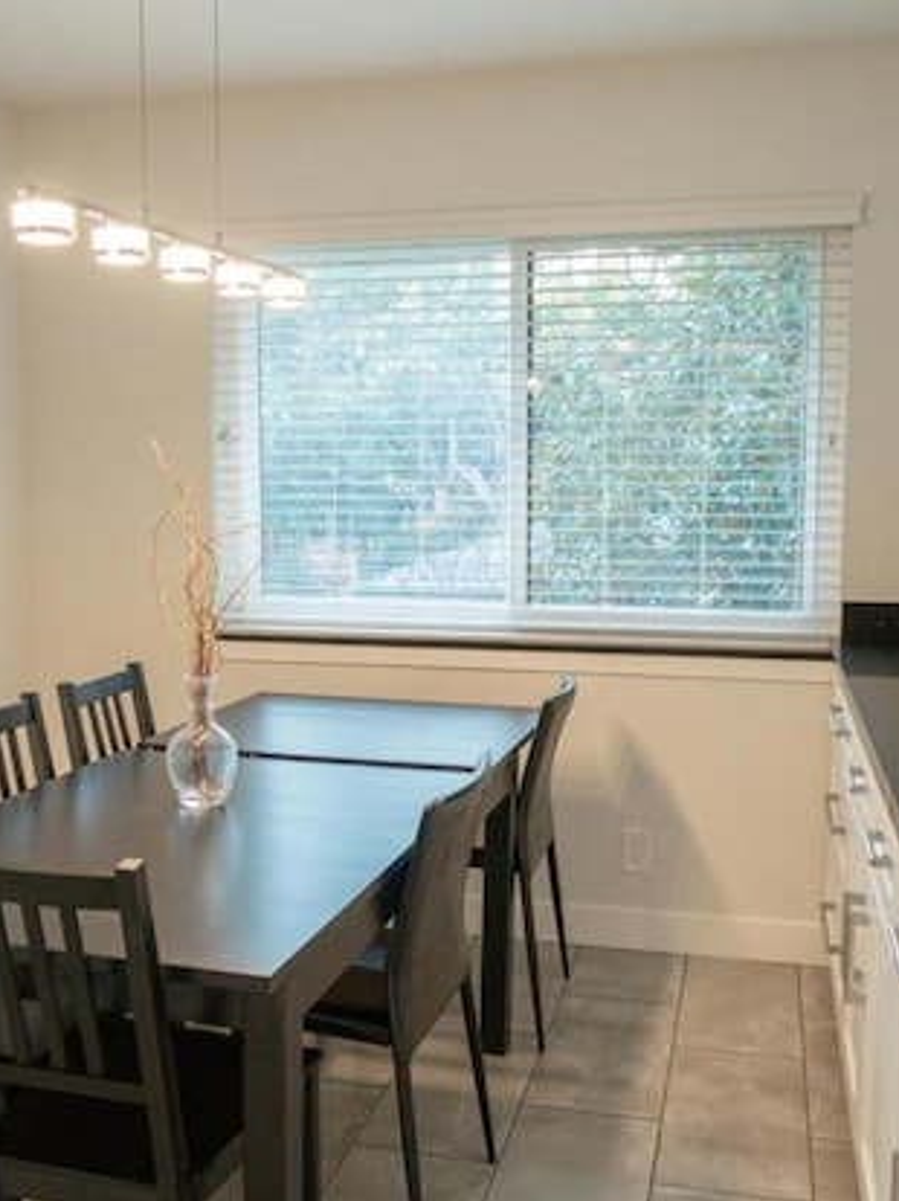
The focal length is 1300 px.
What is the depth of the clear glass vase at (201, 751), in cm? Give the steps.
Opposite edges: (200, 675), (199, 811)
Actual size ≈ 26.0 cm
Size in pixels = √((200 - 199)² + (811 - 675)²) = 136 px
Distance from the camera = focal length · actual size / size in pixels = 1300 · 26.0 / 136 = 248.5 cm
